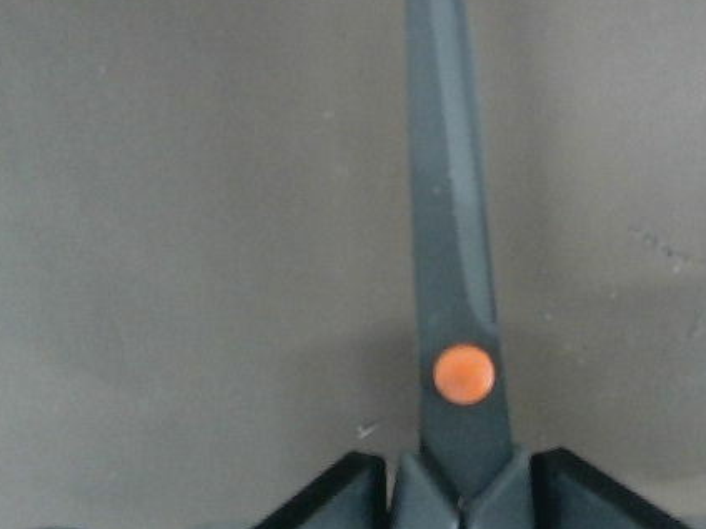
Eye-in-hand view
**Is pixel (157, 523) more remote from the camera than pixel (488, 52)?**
yep

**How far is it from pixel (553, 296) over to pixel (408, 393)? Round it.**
4 centimetres

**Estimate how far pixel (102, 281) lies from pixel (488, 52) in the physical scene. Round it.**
9 centimetres

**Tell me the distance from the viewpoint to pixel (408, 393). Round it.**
16 centimetres

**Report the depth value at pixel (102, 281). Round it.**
16 centimetres

